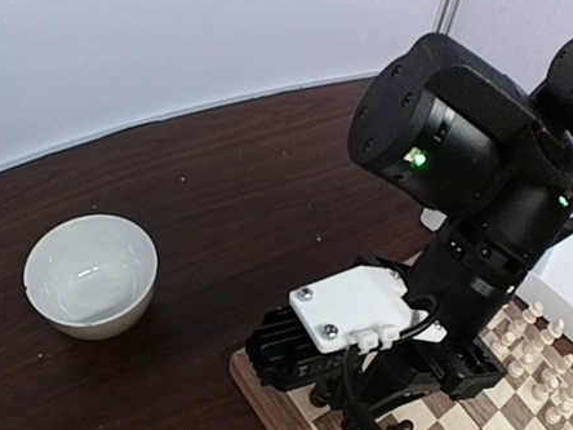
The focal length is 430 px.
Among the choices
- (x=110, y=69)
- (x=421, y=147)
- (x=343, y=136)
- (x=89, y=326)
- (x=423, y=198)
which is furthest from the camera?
(x=343, y=136)

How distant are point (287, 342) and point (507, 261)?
0.12 metres

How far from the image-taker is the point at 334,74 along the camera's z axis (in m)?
0.78

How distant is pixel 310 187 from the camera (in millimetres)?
536

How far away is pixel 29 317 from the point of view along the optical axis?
0.35 m

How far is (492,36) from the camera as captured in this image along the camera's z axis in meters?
0.78

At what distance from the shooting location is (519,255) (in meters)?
0.20

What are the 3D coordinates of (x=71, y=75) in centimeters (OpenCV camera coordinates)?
(-27.8, -18.9, 50.5)

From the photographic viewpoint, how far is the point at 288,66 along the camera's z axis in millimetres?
713

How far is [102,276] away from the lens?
37.7 centimetres

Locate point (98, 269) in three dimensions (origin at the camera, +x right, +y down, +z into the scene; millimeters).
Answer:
(-175, 49, 377)

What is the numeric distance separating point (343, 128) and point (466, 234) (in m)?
0.45

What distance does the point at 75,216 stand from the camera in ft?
1.47

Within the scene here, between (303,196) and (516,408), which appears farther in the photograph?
(303,196)

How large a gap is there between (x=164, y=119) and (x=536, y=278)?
53.0 centimetres

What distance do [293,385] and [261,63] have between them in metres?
0.59

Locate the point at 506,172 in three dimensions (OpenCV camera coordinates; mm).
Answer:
(100, -21, 180)

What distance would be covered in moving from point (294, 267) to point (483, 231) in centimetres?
26.1

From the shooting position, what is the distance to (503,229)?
19.7cm

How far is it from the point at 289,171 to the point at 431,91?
0.39 metres

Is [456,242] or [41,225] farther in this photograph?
[41,225]

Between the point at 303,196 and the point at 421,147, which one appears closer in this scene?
the point at 421,147

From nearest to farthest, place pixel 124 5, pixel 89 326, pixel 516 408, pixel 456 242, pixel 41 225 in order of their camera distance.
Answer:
pixel 456 242 < pixel 89 326 < pixel 516 408 < pixel 41 225 < pixel 124 5
